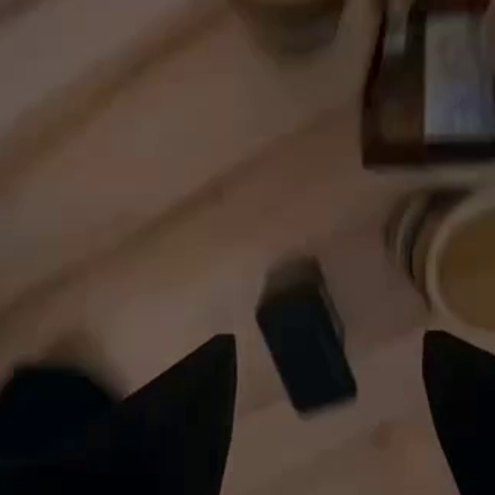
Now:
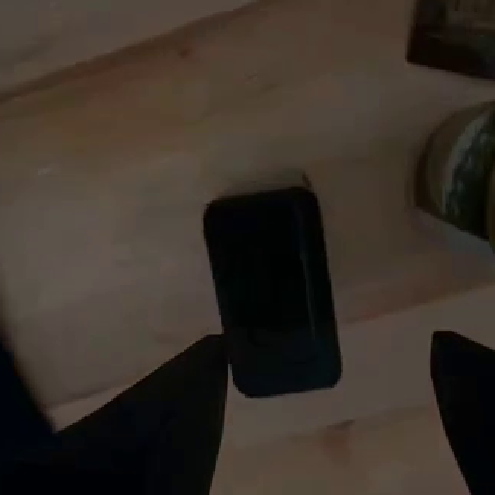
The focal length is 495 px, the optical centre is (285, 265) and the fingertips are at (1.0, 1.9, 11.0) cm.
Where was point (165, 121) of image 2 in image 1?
[215, 244]
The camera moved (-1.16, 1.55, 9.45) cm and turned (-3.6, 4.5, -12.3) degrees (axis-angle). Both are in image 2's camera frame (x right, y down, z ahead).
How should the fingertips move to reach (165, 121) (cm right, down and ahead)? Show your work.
Same point in image 1: (215, 244)
Lens distortion: small
With the camera's turn undone = (215, 244) rotated by (3.6, -4.5, 12.3) degrees = (184, 193)
Shift in y = 193 - 121 = 72 px
Pixels from centre = 193 - 265 = -72 px
Depth = (focal length × move down - pixels from centre × move ahead) / shift = (495 × 1.55 - (-72) × 9.45) / 72 = (767.25 - (-680.4)) / 72 = 1447.65 / 72 = 20.1 cm
Right of the camera = (x - centre x) × depth / focal length = (165 - 285) × 20.1 / 495 = -4.9 cm
Down from the camera = (y - centre y) × depth / focal length = (121 - 265) × 20.1 / 495 = -5.8 cm
Offset = (right, down, depth) - fingertips = (-4.9, -5.8, 20.1) - (1.0, 1.9, 11.0) = (-5.9, -7.7, 9.1) cm
If I closed now, would that point be between the fingertips? no
